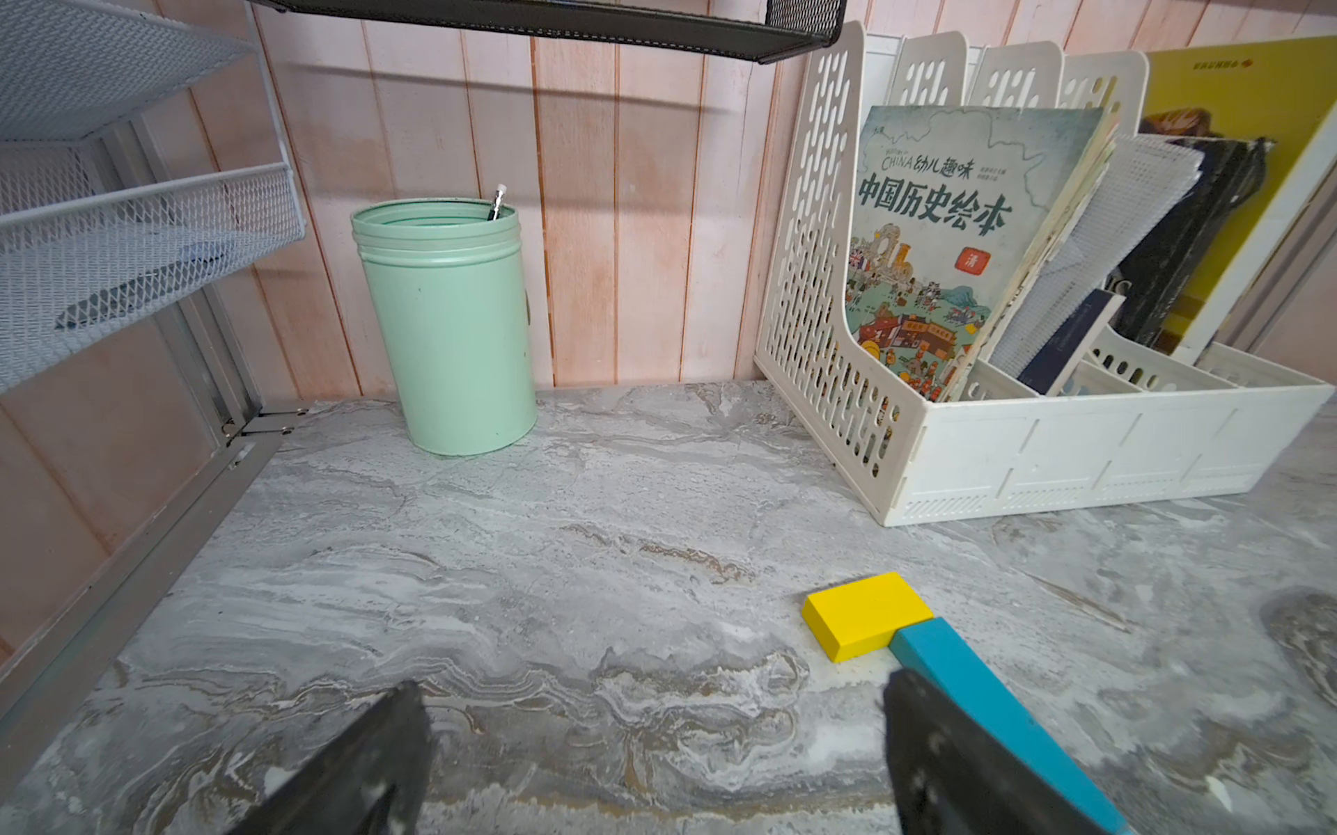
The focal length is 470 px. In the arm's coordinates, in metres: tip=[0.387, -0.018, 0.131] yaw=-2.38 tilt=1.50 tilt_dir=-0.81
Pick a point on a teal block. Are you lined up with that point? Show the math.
Teal block: pixel (930, 648)
Going straight down, the gripper lands: below the picture
Error right in the picture ≈ 0.137 m
Error up in the picture ≈ 0.089 m
Picture right, in the arm's axes = (cos(yaw), sin(yaw)) = (cos(-2.38), sin(-2.38)) = (-0.724, -0.690)
Picture up, in the arm's axes = (-sin(yaw), cos(yaw)) = (0.690, -0.724)
Move = error right * picture right + error up * picture up = 0.137 * (-0.724, -0.690) + 0.089 * (0.690, -0.724) = (-0.038, -0.159) m
Goal = tip + move = (0.387, -0.018) + (-0.038, -0.159) = (0.349, -0.177) m
Distance to move = sqrt((-0.038)^2 + (-0.159)^2) = 0.163 m
Lined up (within 0.02 m)? 0.163 >= 0.02, so no
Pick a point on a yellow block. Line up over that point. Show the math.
Yellow block: pixel (856, 616)
Going straight down, the gripper lands: below the picture
Error right in the picture ≈ 0.106 m
Error up in the picture ≈ 0.106 m
Picture right, in the arm's axes = (cos(yaw), sin(yaw)) = (cos(-2.38), sin(-2.38)) = (-0.724, -0.690)
Picture up, in the arm's axes = (-sin(yaw), cos(yaw)) = (0.690, -0.724)
Move = error right * picture right + error up * picture up = 0.106 * (-0.724, -0.690) + 0.106 * (0.690, -0.724) = (-0.004, -0.150) m
Goal = tip + move = (0.387, -0.018) + (-0.004, -0.150) = (0.383, -0.168) m
Distance to move = sqrt((-0.004)^2 + (-0.150)^2) = 0.150 m
Already lined up (within 0.02 m)? 0.150 >= 0.02, so no
